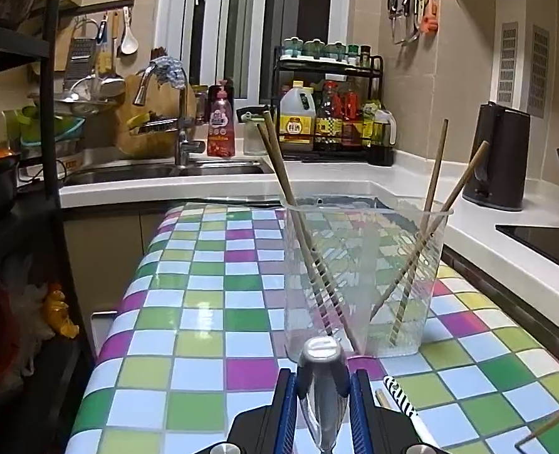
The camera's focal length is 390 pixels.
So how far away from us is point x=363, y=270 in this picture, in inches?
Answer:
13.3 inches.
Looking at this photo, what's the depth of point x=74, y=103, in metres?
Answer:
1.110 metres.
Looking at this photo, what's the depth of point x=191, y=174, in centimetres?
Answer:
126.8 centimetres.
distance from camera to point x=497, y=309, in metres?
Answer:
0.439 metres.
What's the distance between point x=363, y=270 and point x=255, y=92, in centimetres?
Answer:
134.7 centimetres.
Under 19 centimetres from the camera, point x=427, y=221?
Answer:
No.
